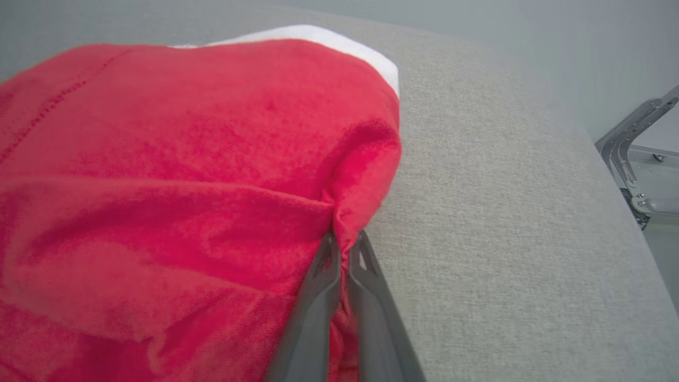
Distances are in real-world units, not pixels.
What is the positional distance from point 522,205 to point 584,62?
0.638 m

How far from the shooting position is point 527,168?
0.597 ft

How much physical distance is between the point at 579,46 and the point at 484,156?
0.596 meters

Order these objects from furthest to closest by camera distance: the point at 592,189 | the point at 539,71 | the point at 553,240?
the point at 539,71
the point at 592,189
the point at 553,240

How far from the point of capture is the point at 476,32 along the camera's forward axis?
52.3 cm

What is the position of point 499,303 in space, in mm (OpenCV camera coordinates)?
(81, 47, 130)

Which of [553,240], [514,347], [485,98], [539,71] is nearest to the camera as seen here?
[514,347]

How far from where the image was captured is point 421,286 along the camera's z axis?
12.9 cm

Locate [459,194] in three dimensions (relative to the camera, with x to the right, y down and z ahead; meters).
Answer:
(0.074, -0.010, 0.160)

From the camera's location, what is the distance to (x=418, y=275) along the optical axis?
0.430 feet

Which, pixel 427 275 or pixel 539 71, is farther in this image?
pixel 539 71

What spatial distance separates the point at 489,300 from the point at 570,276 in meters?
0.057

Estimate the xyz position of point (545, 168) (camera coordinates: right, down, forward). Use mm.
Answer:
(150, -31, 186)

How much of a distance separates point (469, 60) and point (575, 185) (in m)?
0.153

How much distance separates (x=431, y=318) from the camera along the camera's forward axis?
122mm

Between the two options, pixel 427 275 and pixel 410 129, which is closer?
pixel 427 275

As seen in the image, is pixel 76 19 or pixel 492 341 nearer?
pixel 492 341

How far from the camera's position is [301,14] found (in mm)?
257

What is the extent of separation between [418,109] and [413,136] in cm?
3.0

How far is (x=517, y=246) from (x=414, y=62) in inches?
6.98

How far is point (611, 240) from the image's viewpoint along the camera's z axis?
16.3 centimetres

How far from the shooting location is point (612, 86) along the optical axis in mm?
559

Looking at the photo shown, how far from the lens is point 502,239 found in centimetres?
14.9
